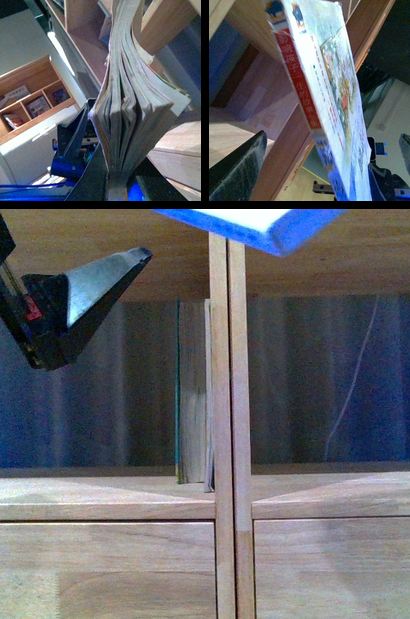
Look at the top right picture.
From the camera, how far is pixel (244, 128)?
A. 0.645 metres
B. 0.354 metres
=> A.
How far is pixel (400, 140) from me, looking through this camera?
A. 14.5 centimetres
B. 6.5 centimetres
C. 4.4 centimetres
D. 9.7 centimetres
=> D.
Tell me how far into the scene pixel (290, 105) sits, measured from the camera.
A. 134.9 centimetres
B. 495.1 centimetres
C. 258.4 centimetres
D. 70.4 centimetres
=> D.
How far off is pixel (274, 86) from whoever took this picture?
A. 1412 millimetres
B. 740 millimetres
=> B.
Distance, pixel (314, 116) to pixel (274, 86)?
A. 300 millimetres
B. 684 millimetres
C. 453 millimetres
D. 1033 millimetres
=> B.
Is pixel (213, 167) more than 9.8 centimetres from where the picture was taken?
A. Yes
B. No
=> B.
